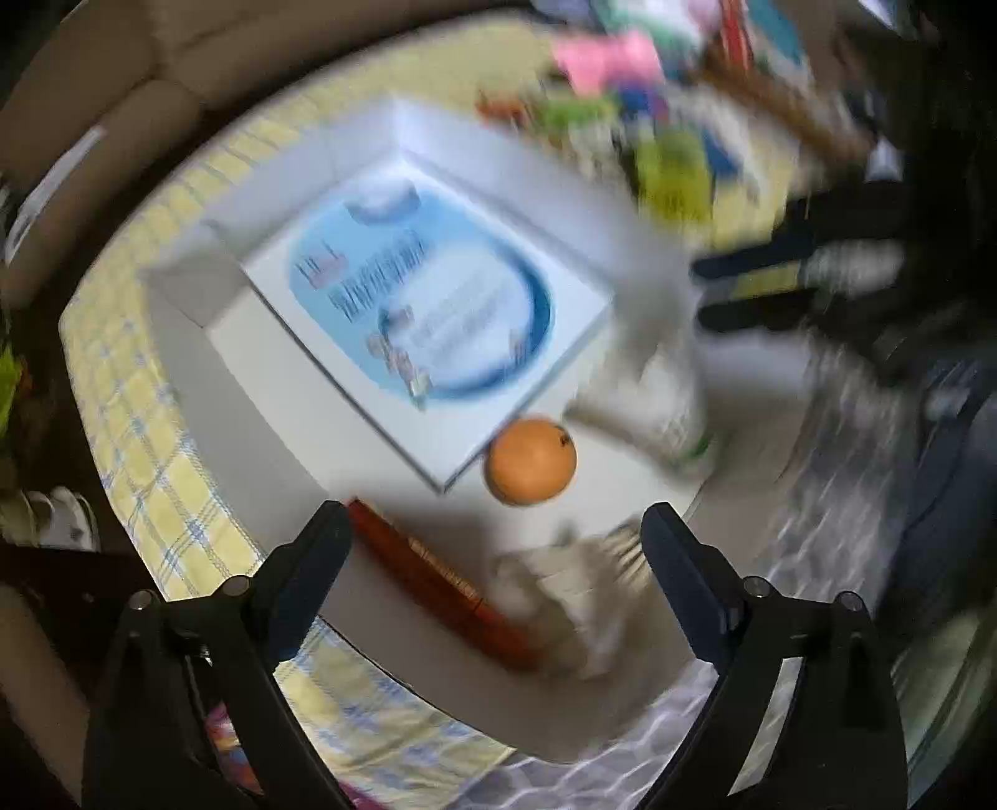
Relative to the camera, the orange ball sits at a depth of 19 centimetres.
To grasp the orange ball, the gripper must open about 5 centimetres.
